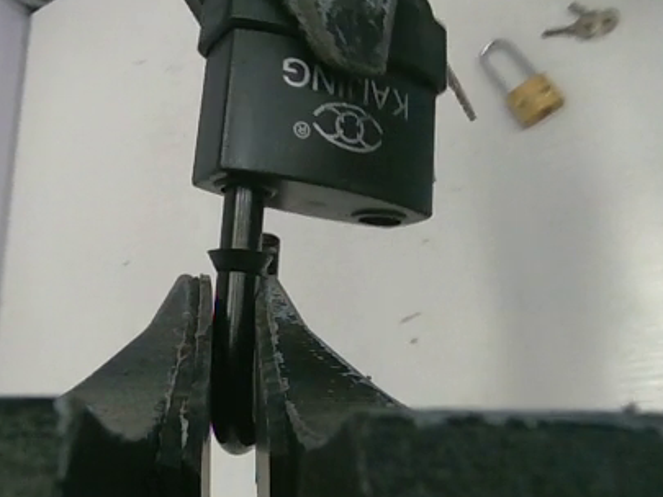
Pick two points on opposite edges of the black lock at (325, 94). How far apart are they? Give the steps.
Actual span ~ 5.2 cm
Edges: (205, 82), (434, 105)
Span in pixels = sqrt((434 - 205)**2 + (105 - 82)**2) = 230 px
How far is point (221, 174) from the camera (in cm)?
12.5
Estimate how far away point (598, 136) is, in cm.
41.6
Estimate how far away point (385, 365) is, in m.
0.45
